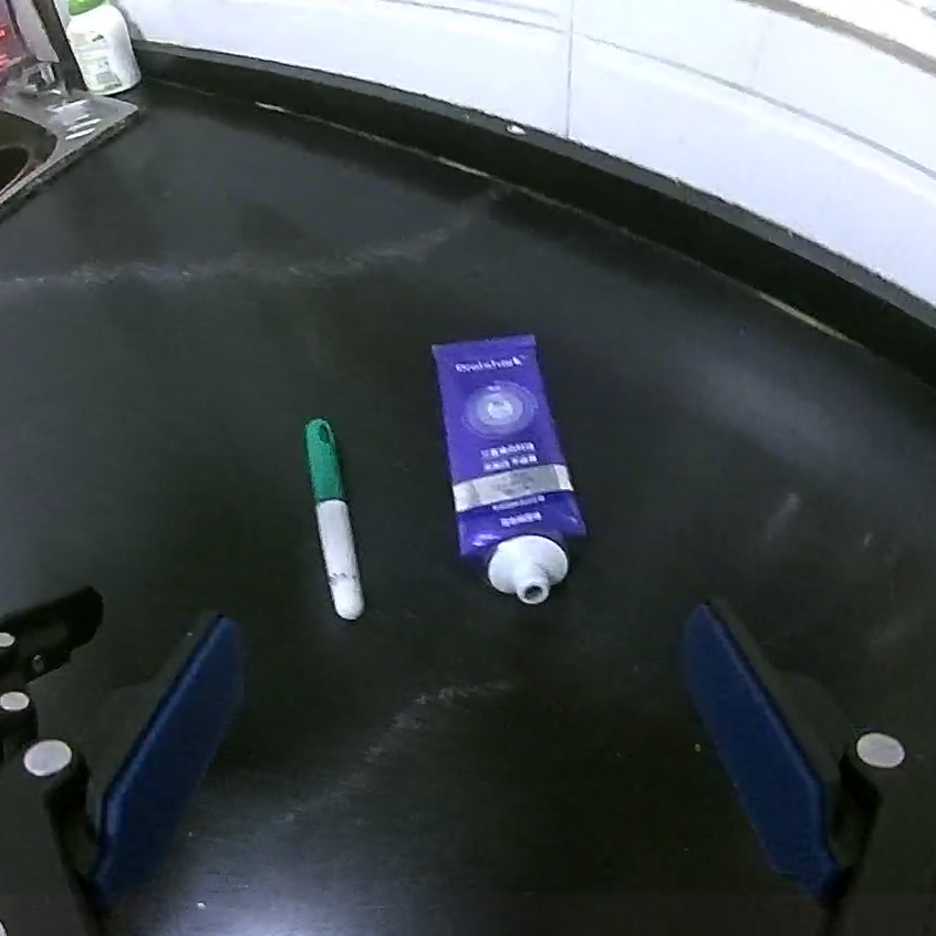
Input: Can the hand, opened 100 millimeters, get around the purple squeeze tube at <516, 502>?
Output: yes
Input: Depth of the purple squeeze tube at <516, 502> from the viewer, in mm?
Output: 287 millimeters
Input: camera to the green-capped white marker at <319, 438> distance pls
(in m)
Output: 0.32 meters
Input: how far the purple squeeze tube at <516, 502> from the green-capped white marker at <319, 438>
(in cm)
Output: 10 centimeters
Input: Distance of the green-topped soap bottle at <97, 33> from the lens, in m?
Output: 0.55 meters
